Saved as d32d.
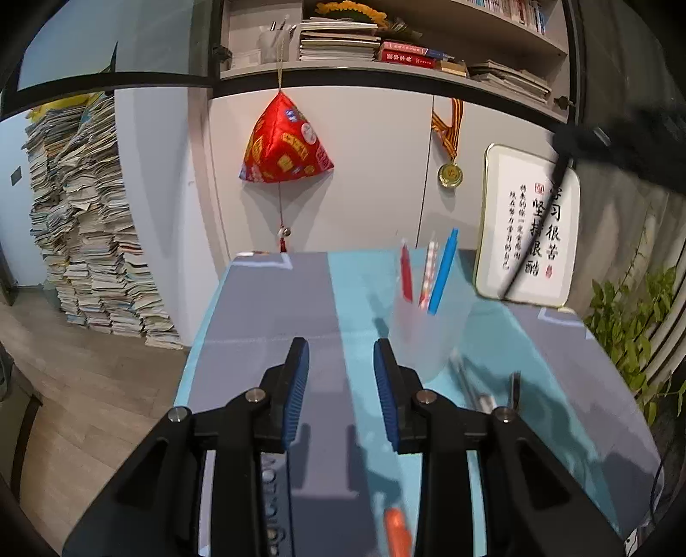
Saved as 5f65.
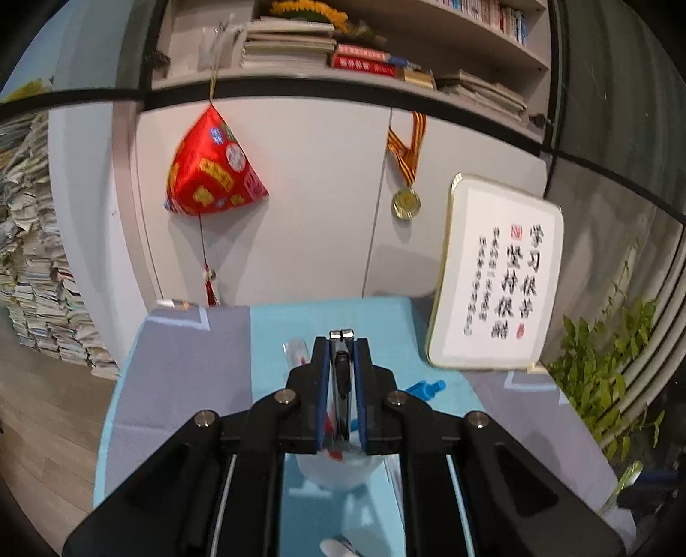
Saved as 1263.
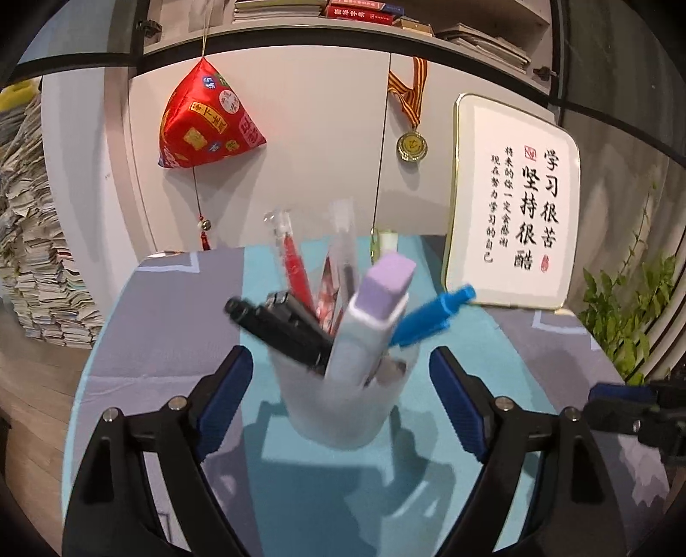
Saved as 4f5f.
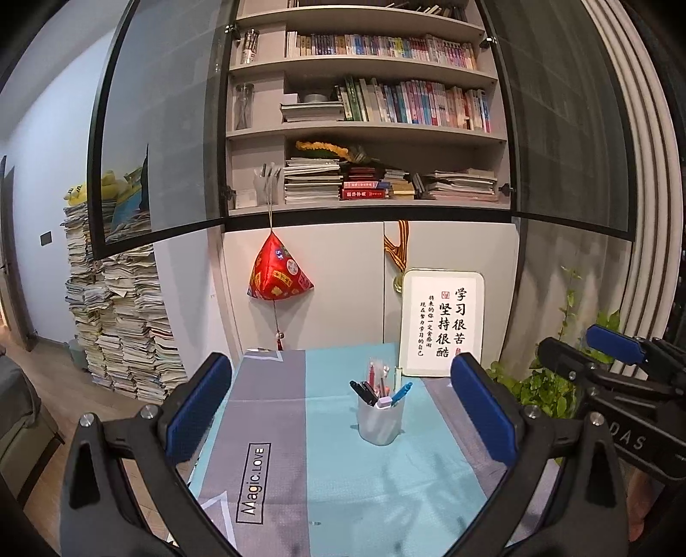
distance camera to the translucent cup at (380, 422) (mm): 360
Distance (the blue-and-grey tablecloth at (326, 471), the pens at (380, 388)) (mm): 163
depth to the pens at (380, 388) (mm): 391
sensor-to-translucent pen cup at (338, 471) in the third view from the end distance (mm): 143
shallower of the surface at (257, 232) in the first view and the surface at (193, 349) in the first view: surface at (193, 349) in the first view
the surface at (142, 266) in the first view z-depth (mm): 701
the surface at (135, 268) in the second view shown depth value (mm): 442
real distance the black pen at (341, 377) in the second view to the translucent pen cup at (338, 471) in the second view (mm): 91
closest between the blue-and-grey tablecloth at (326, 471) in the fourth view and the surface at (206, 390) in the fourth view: surface at (206, 390) in the fourth view
